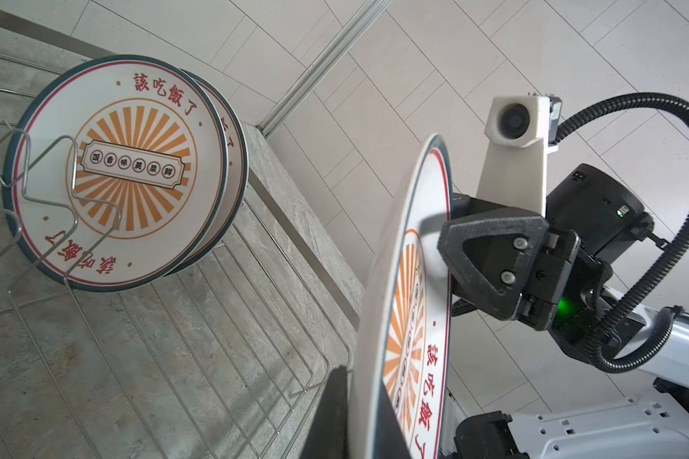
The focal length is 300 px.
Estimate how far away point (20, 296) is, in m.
0.230
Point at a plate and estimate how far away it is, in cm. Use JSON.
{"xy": [139, 116], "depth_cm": 26.3}
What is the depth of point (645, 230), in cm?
23.8
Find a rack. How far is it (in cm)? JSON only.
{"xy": [179, 369], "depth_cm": 28.7}
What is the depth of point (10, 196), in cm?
24.3
